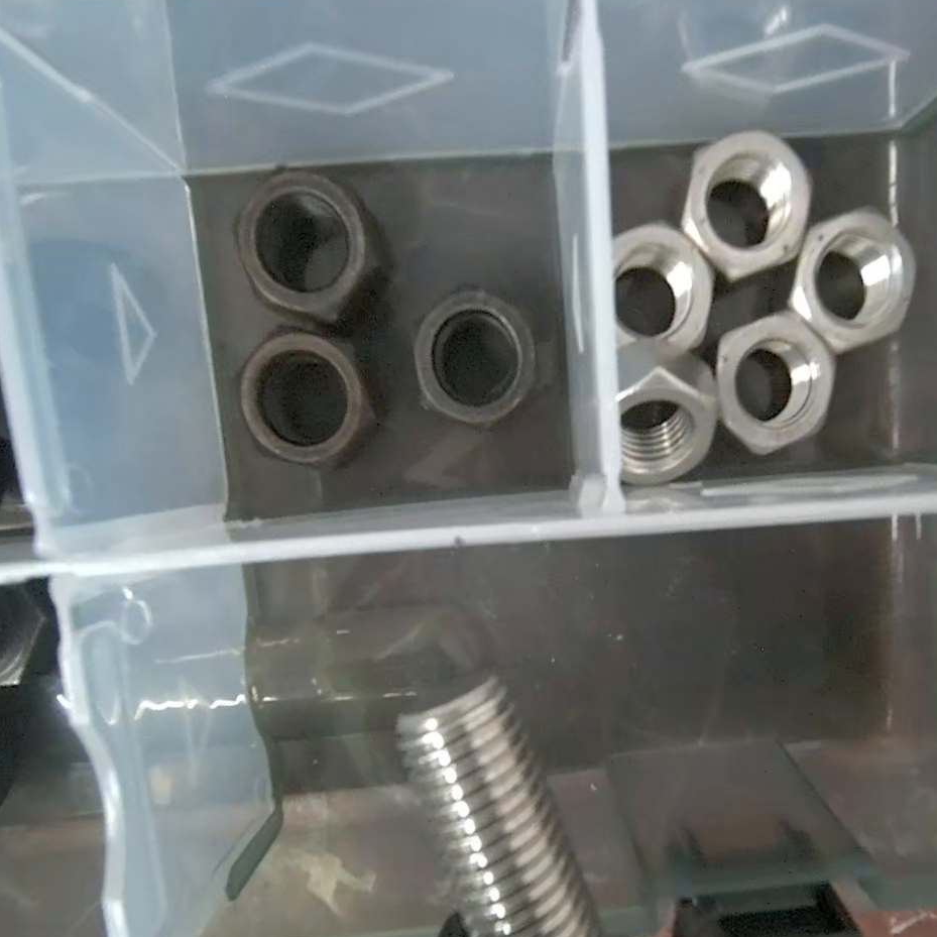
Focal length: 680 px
the silver nut near (746,158) - width: 0.026 meters.
camera depth of the silver nut near (746,158): 0.130 meters.
